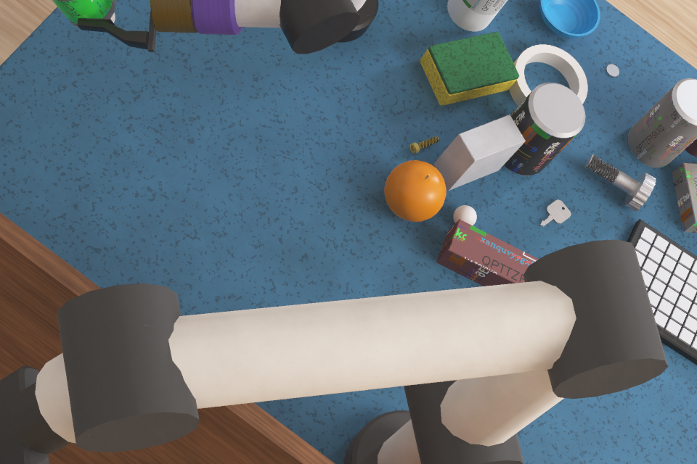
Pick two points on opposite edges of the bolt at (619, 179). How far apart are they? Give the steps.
Physical span ≈ 8.7 cm
Endpoints: (586, 160), (648, 196)
Apparent span = √((648 − 586)² + (196 − 160)²) = 72 px
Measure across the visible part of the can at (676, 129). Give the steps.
Physical span ≈ 6.3 cm
Endpoints: (654, 106), (690, 143)
Apparent span = √((690 − 654)² + (143 − 106)²) = 52 px
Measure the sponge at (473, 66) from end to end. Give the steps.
Physical span ≈ 10.9 cm
Endpoints: (427, 77), (511, 58)
Apparent span = √((511 − 427)² + (77 − 58)²) = 86 px
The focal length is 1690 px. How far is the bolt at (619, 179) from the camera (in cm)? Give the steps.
Depth = focal length × physical span ÷ apparent span = 1690 × 8.7 ÷ 72 = 204.2 cm
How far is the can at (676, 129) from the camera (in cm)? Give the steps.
Depth = focal length × physical span ÷ apparent span = 1690 × 6.3 ÷ 52 = 204.8 cm
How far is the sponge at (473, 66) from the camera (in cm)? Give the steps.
Depth = focal length × physical span ÷ apparent span = 1690 × 10.9 ÷ 86 = 214.2 cm
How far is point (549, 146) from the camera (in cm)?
199.4
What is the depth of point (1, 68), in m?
1.888
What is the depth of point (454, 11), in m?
2.121
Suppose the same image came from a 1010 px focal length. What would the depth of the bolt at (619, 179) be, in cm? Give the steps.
Depth = focal length × physical span ÷ apparent span = 1010 × 8.7 ÷ 72 = 122.0 cm
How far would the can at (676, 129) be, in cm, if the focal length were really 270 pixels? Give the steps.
Depth = focal length × physical span ÷ apparent span = 270 × 6.3 ÷ 52 = 32.7 cm
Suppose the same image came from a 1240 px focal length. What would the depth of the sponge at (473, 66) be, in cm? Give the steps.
Depth = focal length × physical span ÷ apparent span = 1240 × 10.9 ÷ 86 = 157.2 cm
